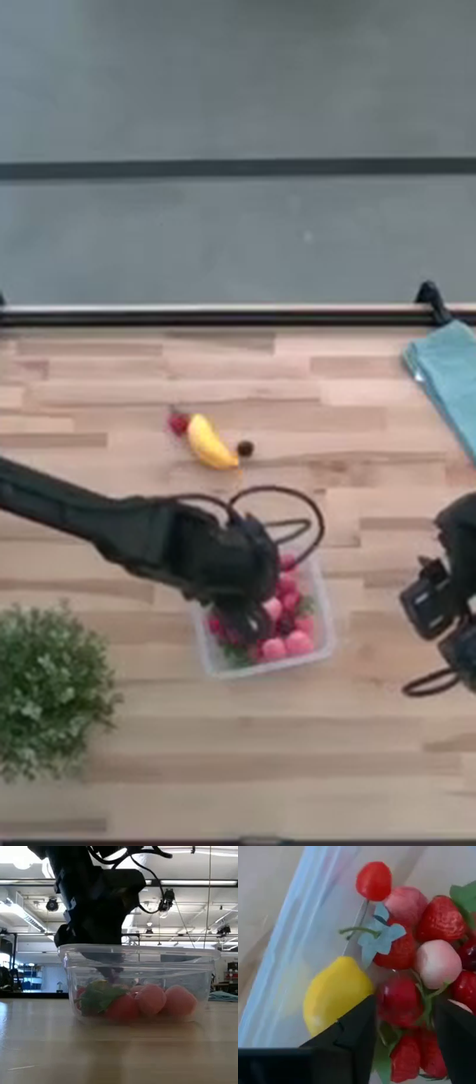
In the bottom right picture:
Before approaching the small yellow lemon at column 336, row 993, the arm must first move 3.7 centimetres to the left and 0.2 centimetres up.
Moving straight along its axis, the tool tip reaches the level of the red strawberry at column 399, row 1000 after 1.6 centimetres.
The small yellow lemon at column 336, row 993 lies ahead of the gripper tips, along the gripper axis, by 0.8 centimetres.
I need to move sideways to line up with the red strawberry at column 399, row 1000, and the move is 0.2 centimetres to the left.
